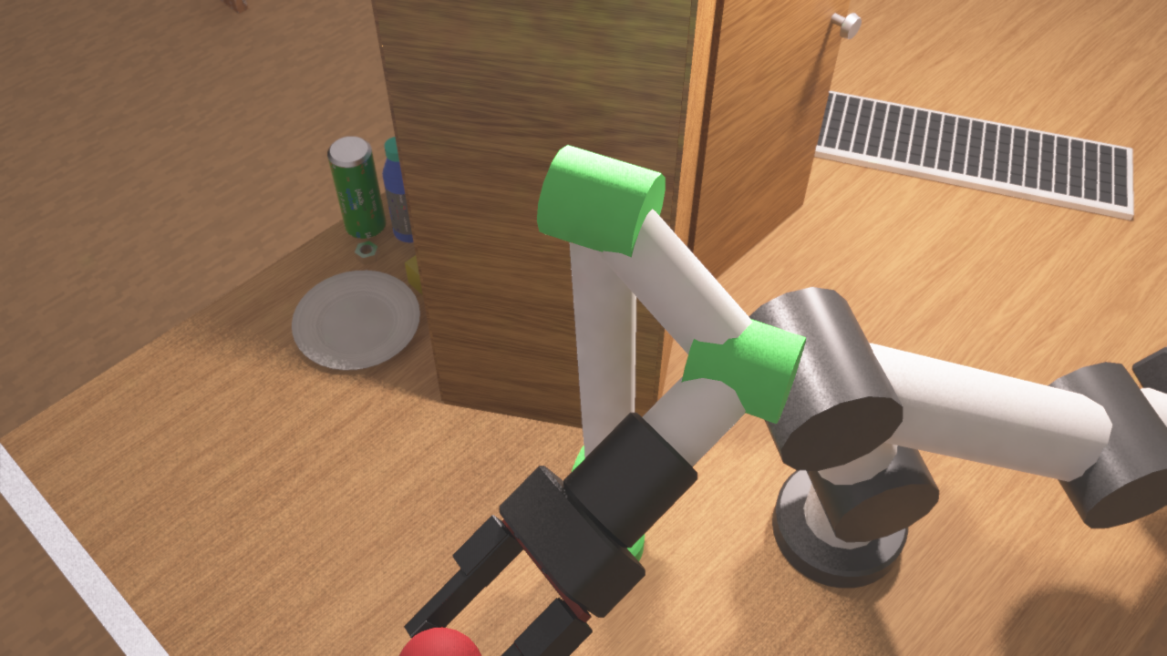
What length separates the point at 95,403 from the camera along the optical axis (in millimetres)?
1244

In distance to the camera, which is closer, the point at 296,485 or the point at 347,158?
the point at 296,485

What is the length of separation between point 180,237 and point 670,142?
2090mm

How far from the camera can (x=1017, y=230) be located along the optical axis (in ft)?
4.644

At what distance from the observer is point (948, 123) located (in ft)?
4.978

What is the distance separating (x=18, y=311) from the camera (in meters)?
2.528

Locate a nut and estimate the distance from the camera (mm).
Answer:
[366,249], 1383 mm

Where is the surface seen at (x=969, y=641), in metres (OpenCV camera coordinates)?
(0.380, 0.309, 1.075)

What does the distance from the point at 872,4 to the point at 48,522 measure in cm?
140.4

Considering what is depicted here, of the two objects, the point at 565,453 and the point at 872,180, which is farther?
the point at 872,180

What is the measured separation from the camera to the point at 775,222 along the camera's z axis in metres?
1.400

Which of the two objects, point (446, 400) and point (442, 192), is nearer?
point (442, 192)

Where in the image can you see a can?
(356,187)

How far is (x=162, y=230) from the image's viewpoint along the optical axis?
8.815 ft

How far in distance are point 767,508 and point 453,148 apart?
1.704 ft

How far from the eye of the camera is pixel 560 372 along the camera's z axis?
114.8 cm

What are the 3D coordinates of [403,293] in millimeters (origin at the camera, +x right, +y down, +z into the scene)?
(-219, -42, 1329)

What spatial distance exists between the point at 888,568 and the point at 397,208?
2.329 feet

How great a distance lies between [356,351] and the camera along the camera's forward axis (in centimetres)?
128.6
